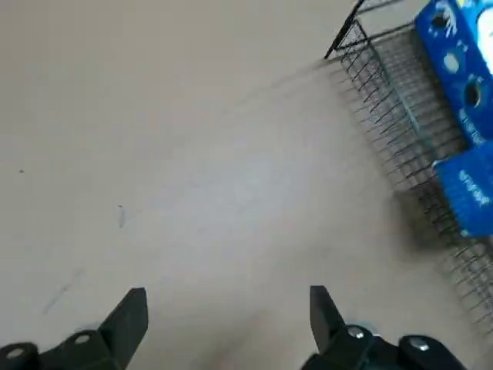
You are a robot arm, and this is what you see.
camera-to-blue packets at <461, 77> distance:
12.0 in
left or right from the gripper to the blue packets at <461, 77>:
right
Gripper-view vertical move to the blue packets at <461, 77>:
up
